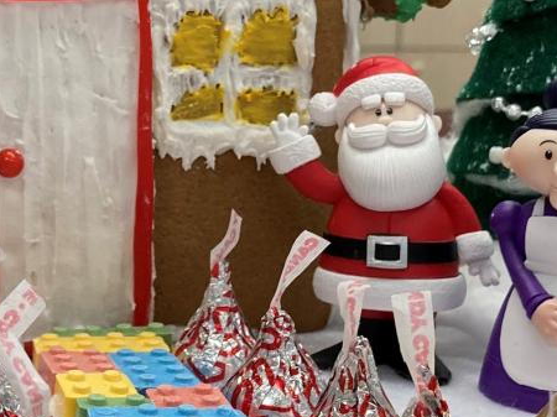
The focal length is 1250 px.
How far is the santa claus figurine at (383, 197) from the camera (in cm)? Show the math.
Edges: (295, 115), (401, 375)
True size ≈ 6.7 cm
Size in pixels = √((401 − 295)² + (375 − 115)²) = 281 px
Distance = focal length × true size ÷ size in pixels = 1250 × 6.7 ÷ 281 = 29.8 cm
